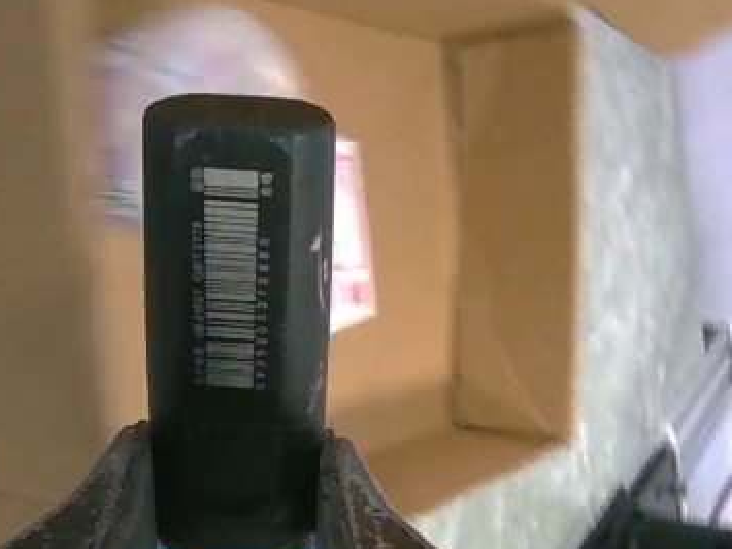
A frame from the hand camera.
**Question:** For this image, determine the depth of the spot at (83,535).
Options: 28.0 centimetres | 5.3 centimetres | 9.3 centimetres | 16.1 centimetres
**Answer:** 9.3 centimetres

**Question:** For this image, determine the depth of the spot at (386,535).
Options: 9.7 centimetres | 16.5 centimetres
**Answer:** 9.7 centimetres

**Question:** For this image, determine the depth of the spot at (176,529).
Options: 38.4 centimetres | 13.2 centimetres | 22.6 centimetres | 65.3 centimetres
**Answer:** 13.2 centimetres

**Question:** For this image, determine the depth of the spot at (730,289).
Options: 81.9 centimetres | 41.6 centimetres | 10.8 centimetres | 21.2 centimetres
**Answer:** 81.9 centimetres

